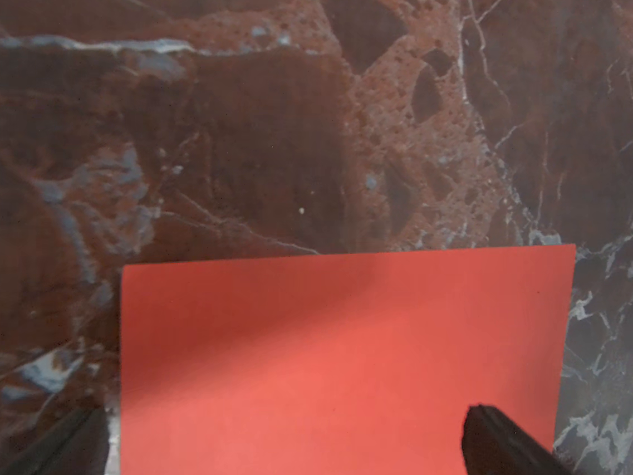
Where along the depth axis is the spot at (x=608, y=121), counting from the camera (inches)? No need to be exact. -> 7 inches
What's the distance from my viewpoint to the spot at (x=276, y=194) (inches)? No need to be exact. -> 4 inches
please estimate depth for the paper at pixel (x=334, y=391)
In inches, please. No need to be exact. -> 5 inches
